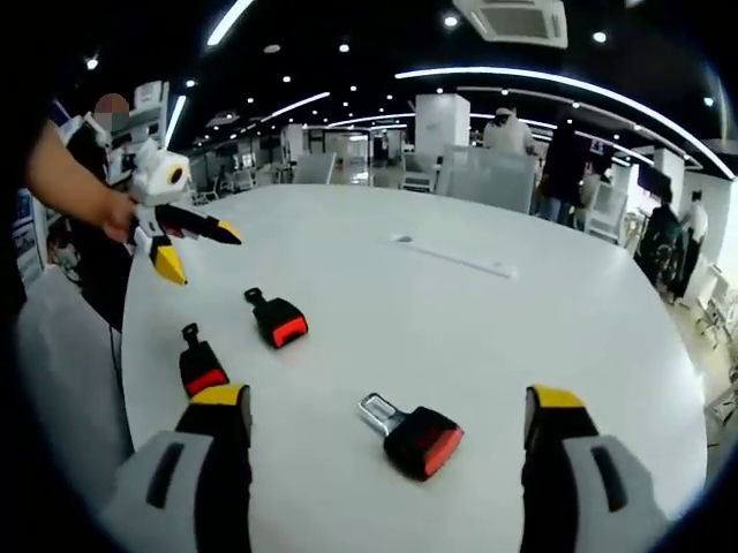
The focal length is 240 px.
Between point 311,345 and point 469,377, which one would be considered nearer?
point 469,377

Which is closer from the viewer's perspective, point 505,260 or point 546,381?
point 546,381

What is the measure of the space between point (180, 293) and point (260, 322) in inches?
10.71

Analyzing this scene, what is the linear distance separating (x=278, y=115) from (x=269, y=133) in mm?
598

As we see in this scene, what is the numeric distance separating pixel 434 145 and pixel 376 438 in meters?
5.311

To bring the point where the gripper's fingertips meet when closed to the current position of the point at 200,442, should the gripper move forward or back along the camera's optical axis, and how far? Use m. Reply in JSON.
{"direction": "back", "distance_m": 0.074}

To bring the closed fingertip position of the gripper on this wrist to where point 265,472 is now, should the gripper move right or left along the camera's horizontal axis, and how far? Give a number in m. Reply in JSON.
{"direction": "left", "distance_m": 0.097}

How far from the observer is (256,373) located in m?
0.234

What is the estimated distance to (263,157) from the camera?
17.789 feet

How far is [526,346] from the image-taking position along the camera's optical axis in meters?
0.265

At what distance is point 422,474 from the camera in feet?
0.448

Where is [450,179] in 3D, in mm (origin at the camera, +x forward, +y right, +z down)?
(1048, 346, -490)

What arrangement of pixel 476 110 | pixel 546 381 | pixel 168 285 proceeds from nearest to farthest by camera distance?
pixel 546 381 → pixel 168 285 → pixel 476 110

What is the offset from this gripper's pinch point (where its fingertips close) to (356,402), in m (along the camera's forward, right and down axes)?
(0.087, -0.024, 0.054)

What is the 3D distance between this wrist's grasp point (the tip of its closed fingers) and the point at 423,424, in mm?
69

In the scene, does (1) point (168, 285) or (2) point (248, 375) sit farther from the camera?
(1) point (168, 285)

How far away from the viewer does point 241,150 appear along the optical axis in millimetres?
5097

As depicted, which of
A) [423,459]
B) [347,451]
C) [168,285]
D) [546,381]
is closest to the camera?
[423,459]

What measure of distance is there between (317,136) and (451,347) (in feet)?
23.416

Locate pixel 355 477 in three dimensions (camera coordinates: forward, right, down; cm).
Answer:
(14.5, -1.7, 15.4)

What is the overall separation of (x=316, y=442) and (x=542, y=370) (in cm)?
25.8

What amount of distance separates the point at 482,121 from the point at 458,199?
20.426ft

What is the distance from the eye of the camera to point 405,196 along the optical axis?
107.5 cm

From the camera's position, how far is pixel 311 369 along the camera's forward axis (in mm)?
247

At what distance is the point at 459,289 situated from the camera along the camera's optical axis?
0.387m

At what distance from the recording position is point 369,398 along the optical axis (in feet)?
0.707

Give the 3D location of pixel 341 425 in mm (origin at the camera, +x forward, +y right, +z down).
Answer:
(189, -32, 129)
